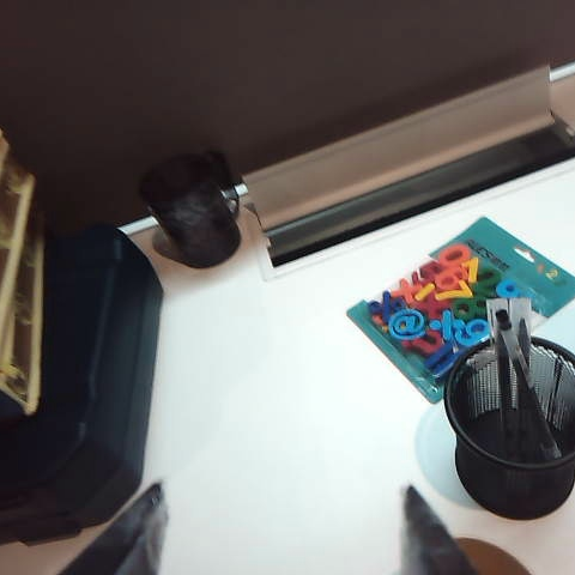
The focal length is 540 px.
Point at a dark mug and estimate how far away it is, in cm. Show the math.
Pixel: (191, 210)
Edge pixels: (178, 156), (208, 266)
Size in pixels = sqrt((208 - 178)^2 + (266 - 156)^2) = 114 px
True size: about 12.0 cm
Distance = focal length * true size / size in pixels = 540 * 12.0 / 114 = 56.8 cm
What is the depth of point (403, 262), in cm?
54.8
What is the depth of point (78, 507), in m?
0.406
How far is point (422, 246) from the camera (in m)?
0.557
